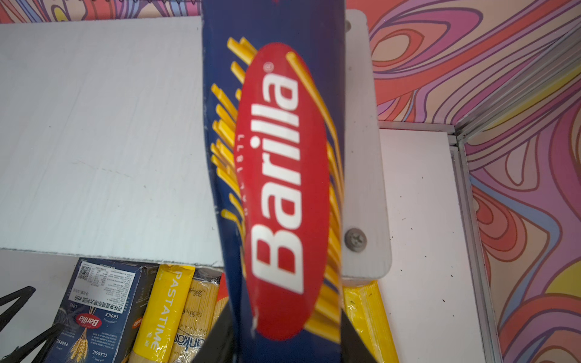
How far does the slim box seen at (283, 158) sit from the gripper fingertips? Answer in a sentence. Answer: It's 6.5 centimetres.
